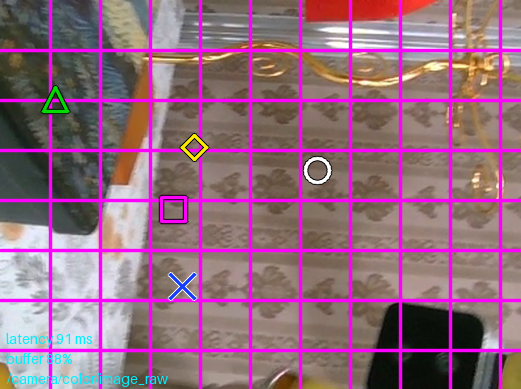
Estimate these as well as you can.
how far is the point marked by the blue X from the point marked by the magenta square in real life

10.9 centimeters

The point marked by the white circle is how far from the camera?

72.3 centimeters

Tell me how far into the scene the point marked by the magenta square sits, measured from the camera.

70.0 centimeters

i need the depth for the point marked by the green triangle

16.8 centimeters

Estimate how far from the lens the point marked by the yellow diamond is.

73.7 centimeters

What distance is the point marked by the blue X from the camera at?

65.9 centimeters

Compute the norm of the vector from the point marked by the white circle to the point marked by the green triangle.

57.5 centimeters

